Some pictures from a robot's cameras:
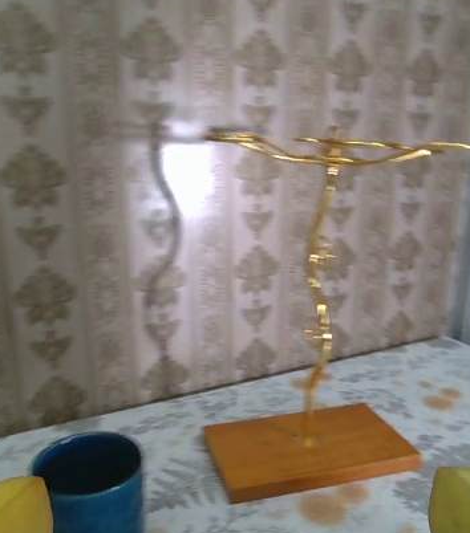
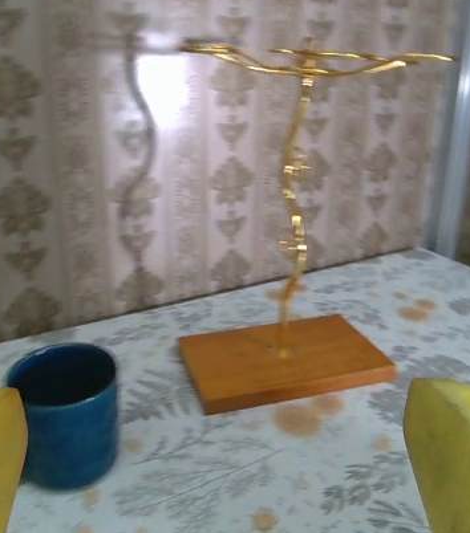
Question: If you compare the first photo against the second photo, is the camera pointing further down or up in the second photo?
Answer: Down

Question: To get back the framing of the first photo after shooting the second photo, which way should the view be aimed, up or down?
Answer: Up

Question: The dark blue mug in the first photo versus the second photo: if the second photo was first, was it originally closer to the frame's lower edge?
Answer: No

